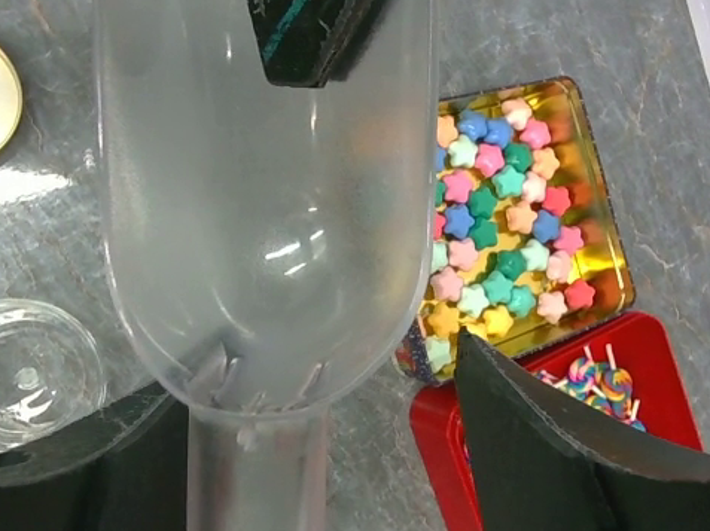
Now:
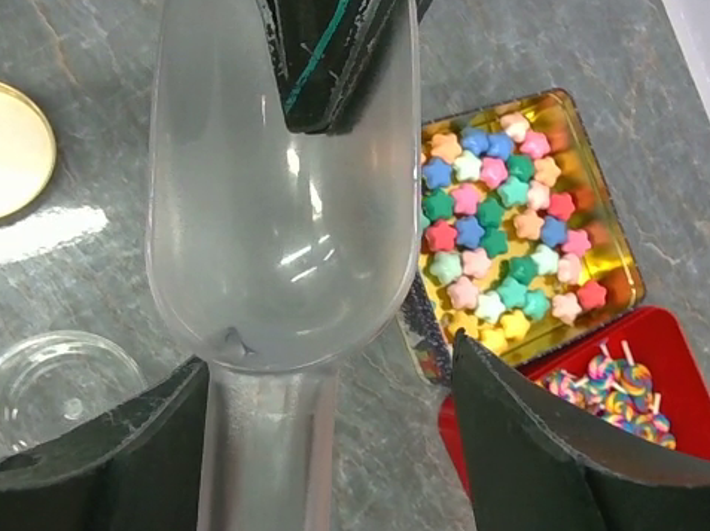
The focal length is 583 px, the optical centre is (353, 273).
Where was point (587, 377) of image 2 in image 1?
[567, 379]
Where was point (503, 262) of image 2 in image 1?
[491, 255]
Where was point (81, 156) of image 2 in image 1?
[50, 111]
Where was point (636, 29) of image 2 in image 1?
[653, 18]
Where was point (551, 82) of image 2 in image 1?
[559, 69]
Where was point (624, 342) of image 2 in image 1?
[608, 346]
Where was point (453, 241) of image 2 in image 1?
[440, 230]
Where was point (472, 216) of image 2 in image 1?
[463, 204]
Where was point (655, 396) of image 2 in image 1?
[634, 402]
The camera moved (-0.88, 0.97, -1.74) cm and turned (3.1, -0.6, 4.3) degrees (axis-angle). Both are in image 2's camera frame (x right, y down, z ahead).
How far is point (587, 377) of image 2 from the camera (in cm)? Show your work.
Match in image 1: (567, 379)
Lens distortion: small
With the camera's turn undone = (567, 379) rotated by (-3.1, 0.6, -4.3) degrees = (585, 395)
Parallax in y = 395 − 377 = 18 px
Pixels from centre = 395 − 273 = 122 px
Depth = (focal length × move down − pixels from centre × move ahead) ÷ parallax = (583 × 0.97 − 122 × (-1.74)) ÷ 18 = (565.51 − (-212.28)) ÷ 18 = 777.79 ÷ 18 = 43.2 cm
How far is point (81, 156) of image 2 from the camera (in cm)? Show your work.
Match in image 1: (50, 111)
Lens distortion: small
With the camera's turn undone = (50, 111) rotated by (-3.1, 0.6, -4.3) degrees = (51, 168)
Parallax in x = 51 − 81 = -30 px
Pixels from centre = 51 − 353 = -302 px
Depth = (focal length × move right − pixels from centre × move ahead) ÷ parallax = (583 × (-0.88) − (-302) × (-1.74)) ÷ (-30) = (-513.04 − 525.48) ÷ (-30) = -1038.52 ÷ (-30) = 34.6 cm
